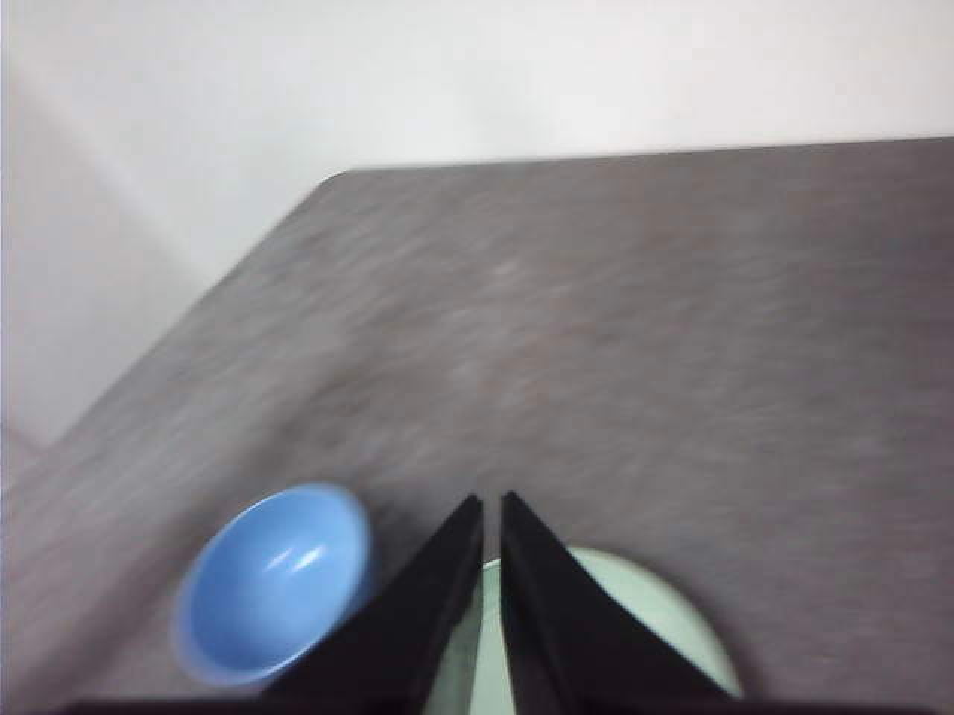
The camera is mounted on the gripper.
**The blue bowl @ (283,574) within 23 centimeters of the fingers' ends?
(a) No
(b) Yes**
(a) No

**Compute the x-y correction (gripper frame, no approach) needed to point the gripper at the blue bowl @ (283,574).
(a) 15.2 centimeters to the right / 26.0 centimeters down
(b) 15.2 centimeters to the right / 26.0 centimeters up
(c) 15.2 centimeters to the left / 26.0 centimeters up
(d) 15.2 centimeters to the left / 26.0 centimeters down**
(d) 15.2 centimeters to the left / 26.0 centimeters down

